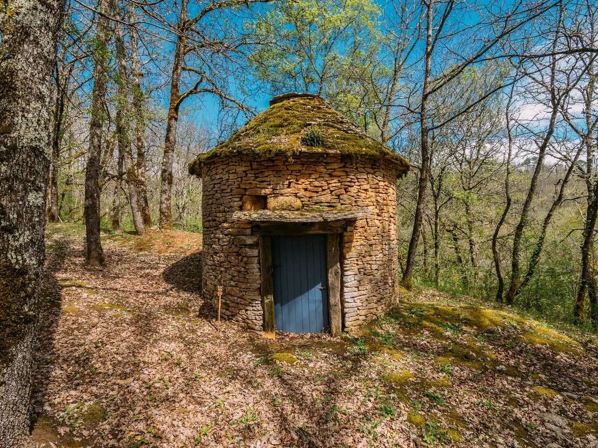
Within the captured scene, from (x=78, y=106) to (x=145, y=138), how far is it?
5899 mm

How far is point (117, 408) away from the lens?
299 cm

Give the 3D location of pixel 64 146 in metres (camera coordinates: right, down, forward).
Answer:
(-10.05, -3.32, 10.77)

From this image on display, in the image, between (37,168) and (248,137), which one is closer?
(37,168)

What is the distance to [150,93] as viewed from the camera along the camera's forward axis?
6333mm

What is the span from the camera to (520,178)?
10.7 metres

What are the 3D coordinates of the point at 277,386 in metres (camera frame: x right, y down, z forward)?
(-0.31, 2.33, 3.66)

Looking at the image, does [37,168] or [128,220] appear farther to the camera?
[128,220]

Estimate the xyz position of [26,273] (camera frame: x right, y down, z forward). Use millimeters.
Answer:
(-2433, 436, 2240)

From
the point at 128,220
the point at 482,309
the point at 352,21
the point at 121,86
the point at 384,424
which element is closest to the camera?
the point at 384,424

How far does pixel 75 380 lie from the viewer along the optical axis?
10.6ft

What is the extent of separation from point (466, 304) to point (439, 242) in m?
5.67

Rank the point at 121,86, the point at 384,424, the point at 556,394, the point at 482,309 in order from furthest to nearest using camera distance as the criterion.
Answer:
the point at 482,309 > the point at 121,86 > the point at 556,394 > the point at 384,424

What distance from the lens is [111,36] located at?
4289 millimetres

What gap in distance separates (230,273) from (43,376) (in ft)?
9.69

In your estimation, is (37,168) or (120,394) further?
(120,394)

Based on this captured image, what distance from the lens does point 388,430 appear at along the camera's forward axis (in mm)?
3034

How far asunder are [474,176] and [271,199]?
453 inches

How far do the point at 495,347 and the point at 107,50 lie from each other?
8675mm

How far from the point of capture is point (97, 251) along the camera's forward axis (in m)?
7.38

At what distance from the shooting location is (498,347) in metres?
4.83

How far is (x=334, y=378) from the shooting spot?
387cm

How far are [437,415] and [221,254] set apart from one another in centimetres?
449
